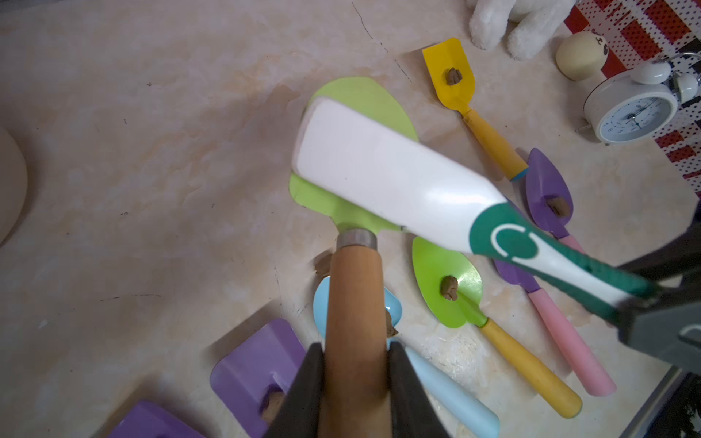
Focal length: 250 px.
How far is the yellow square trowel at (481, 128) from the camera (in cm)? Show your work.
Physical size ≈ 19.6 cm
Edge pixels: (435, 44), (508, 178)
Size in the image = √((508 - 435)² + (178 - 44)²) = 153 px
Depth = focal length · physical size / size in the image = 250 · 19.6 / 153 = 32.0 cm
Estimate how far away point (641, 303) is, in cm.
9.5
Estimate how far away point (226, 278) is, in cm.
23.9
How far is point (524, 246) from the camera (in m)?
0.100
